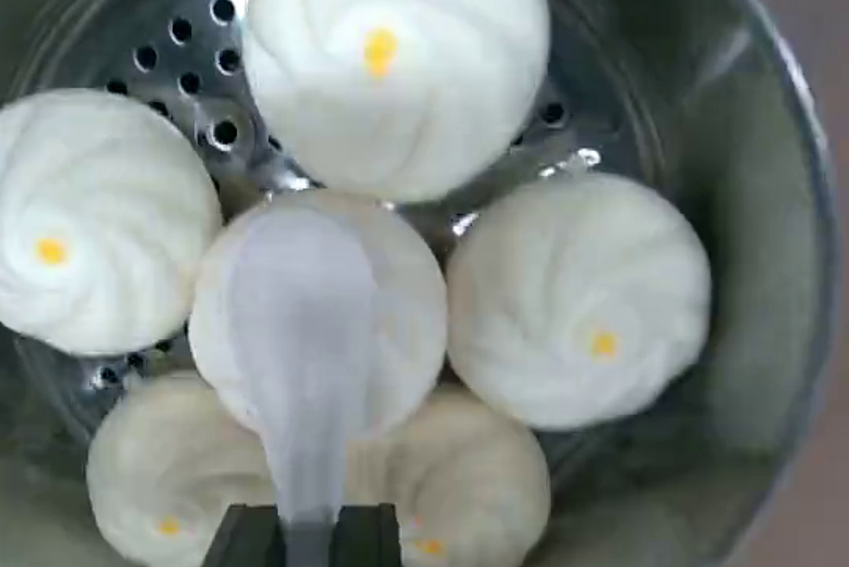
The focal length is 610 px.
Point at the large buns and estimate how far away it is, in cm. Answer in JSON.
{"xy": [80, 222], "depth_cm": 16.1}
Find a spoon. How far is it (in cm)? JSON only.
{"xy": [302, 355], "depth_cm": 14.1}
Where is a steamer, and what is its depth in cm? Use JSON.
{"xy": [769, 355], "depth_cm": 15.2}
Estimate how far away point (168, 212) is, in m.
0.17
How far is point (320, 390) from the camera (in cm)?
14.0
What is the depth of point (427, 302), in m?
0.17
